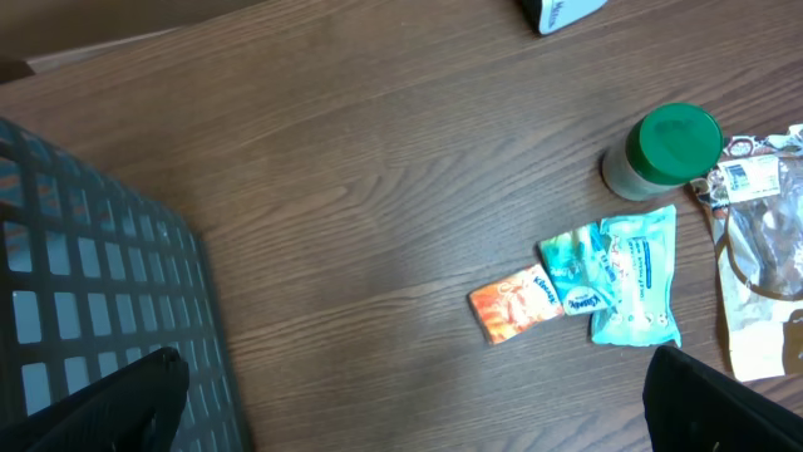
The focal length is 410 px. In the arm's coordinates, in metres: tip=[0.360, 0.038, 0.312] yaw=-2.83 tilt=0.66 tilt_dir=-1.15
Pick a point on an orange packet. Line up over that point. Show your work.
Orange packet: at (517, 301)
Spot straight below the gripper: (428, 322)
Error right in the picture ≈ 0.082 m
Error up in the picture ≈ 0.021 m
Picture right, in the arm's axes = (cos(yaw), sin(yaw)) = (cos(-2.83), sin(-2.83)) = (-0.952, -0.307)
Picture up, in the arm's axes = (-sin(yaw), cos(yaw)) = (0.307, -0.952)
Move = error right × picture right + error up × picture up = 0.082 × (-0.952, -0.307) + 0.021 × (0.307, -0.952) = (-0.072, -0.045) m
Goal = tip + move = (0.360, 0.038) + (-0.072, -0.045) = (0.288, -0.007) m
Distance to move = √((-0.072)² + (-0.045)²) = 0.085 m
Already lined up (within 0.02 m)? 0.085 ≥ 0.02, so no
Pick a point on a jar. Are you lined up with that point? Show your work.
Jar: at (668, 151)
Spot straight below the gripper: (428, 322)
Error right in the picture ≈ 0.198 m
Error up in the picture ≈ 0.142 m
Picture right, in the arm's axes = (cos(yaw), sin(yaw)) = (cos(-2.83), sin(-2.83)) = (-0.952, -0.307)
Picture up, in the arm's axes = (-sin(yaw), cos(yaw)) = (0.307, -0.952)
Move = error right × picture right + error up × picture up = 0.198 × (-0.952, -0.307) + 0.142 × (0.307, -0.952) = (-0.145, -0.196) m
Goal = tip + move = (0.360, 0.038) + (-0.145, -0.196) = (0.215, -0.158) m
Distance to move = √((-0.145)² + (-0.196)²) = 0.244 m
Lined up (within 0.02 m)? 0.244 ≥ 0.02, so no
